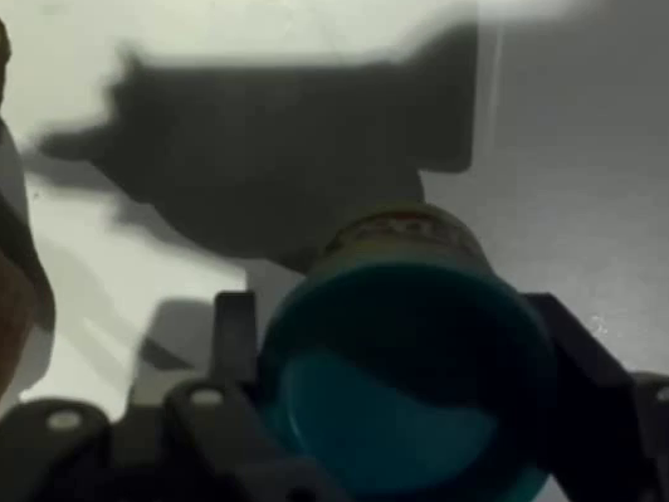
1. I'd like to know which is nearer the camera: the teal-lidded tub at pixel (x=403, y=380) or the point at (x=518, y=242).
the teal-lidded tub at pixel (x=403, y=380)
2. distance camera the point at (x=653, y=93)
around 8.5 inches
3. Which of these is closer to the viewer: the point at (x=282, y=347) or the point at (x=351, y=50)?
the point at (x=282, y=347)
